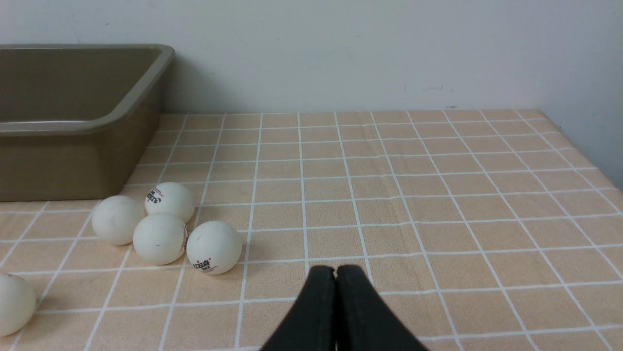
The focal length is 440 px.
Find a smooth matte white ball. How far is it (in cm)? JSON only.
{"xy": [18, 296], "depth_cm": 28.2}
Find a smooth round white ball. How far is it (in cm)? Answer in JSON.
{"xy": [215, 242], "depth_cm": 31.8}
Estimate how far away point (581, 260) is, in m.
0.354
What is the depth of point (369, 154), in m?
0.494
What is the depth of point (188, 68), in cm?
55.8
